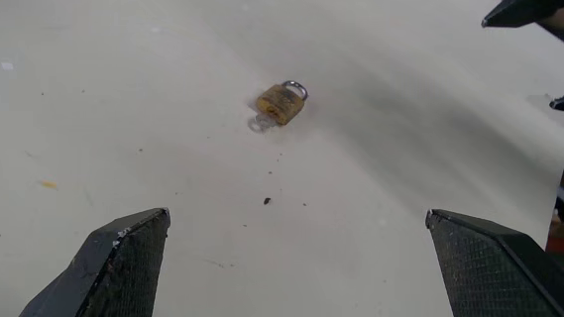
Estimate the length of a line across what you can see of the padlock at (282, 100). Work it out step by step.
Real size ~ 2.3 cm
Opposite edges: (271, 88), (296, 114)
Size in pixels = sqrt((296 - 271)**2 + (114 - 88)**2) = 36 px
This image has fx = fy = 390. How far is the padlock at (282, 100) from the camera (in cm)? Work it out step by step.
Depth = focal length * real size / size in pixels = 390 * 2.3 / 36 = 24.9 cm
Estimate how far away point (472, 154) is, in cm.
29.3
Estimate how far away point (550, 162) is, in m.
0.331
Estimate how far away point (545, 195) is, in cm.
29.6
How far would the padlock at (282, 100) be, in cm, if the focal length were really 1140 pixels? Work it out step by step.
Depth = focal length * real size / size in pixels = 1140 * 2.3 / 36 = 72.8 cm
